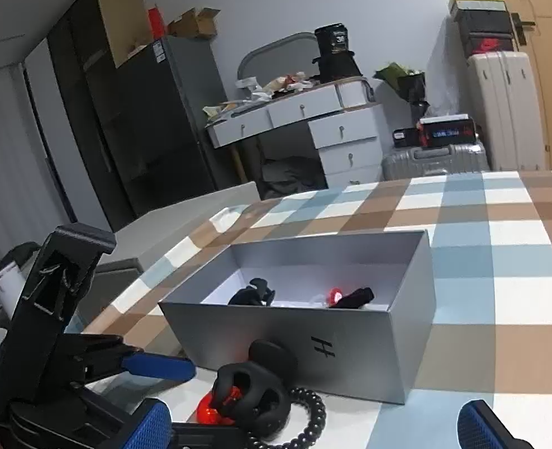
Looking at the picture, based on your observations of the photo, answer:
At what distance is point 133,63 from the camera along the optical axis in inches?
78.36

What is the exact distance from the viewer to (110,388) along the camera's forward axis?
27.0 cm

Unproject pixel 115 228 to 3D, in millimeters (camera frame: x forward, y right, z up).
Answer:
(2819, -1409, 22)

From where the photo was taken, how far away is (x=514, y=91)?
120.8 centimetres

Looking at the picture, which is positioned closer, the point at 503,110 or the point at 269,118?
the point at 503,110

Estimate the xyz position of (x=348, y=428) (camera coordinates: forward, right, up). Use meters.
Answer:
(0.158, 0.038, -0.108)

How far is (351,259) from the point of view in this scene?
253mm

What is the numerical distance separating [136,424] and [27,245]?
2571 mm

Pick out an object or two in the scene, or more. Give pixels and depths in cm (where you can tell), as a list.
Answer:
- grey box (356, 350): 16.0 cm
- black coil hair tie (300, 430)

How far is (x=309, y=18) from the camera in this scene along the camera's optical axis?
193.3 centimetres

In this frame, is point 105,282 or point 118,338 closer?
point 118,338

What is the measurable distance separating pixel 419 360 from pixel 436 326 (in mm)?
38

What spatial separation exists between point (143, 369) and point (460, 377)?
8.38 inches

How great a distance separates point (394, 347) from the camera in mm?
147

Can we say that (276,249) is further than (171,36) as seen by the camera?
No

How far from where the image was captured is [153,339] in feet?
1.09

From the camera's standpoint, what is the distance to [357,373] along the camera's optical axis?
0.543ft

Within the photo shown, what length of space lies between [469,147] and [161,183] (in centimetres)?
189.1
